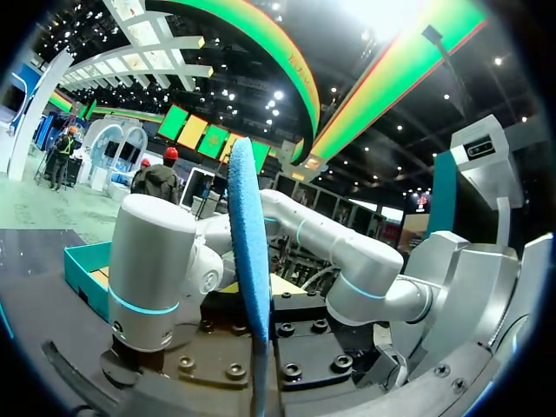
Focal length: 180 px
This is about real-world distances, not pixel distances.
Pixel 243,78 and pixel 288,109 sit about 1.80 m from each other.
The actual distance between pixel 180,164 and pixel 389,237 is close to 8.52 m.
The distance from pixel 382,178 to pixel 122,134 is 9.91 m.
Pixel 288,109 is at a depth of 5.35 m.
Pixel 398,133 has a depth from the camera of 4.59 m.
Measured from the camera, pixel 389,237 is 5.96 m away.
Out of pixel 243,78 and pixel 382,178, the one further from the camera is pixel 382,178.
